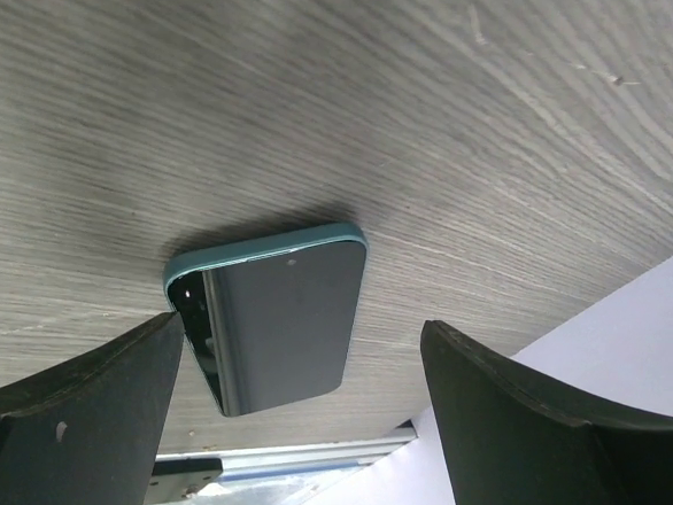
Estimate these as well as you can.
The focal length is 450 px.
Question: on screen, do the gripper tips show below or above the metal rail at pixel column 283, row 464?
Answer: above

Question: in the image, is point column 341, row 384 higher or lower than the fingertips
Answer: lower

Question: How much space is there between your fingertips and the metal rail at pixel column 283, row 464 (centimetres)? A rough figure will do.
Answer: 29 cm

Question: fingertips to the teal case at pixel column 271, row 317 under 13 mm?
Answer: no

